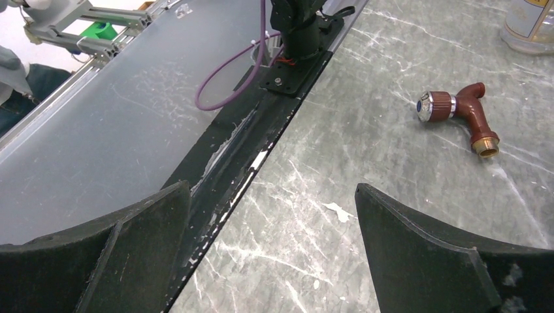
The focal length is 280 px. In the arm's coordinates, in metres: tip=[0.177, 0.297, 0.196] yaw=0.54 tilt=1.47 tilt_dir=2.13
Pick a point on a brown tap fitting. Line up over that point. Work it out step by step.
Brown tap fitting: at (460, 111)
Going straight down, the gripper lands at: (319, 270)
Gap right in the picture ≈ 0.185 m
Gap up in the picture ≈ 0.167 m
Picture right, in the arm's axes = (cos(yaw), sin(yaw)) = (cos(0.54), sin(0.54)) = (0.858, 0.514)
Picture up, in the arm's axes = (-sin(yaw), cos(yaw)) = (-0.514, 0.858)
Move = gap right × picture right + gap up × picture up = 0.185 × (0.858, 0.514) + 0.167 × (-0.514, 0.858) = (0.073, 0.238) m
Goal = tip + move = (0.177, 0.297) + (0.073, 0.238) = (0.250, 0.535) m
Length of the move = √(0.073² + 0.238²) = 0.249 m
Lined up already (within 0.02 m)? 0.249 ≥ 0.02, so no
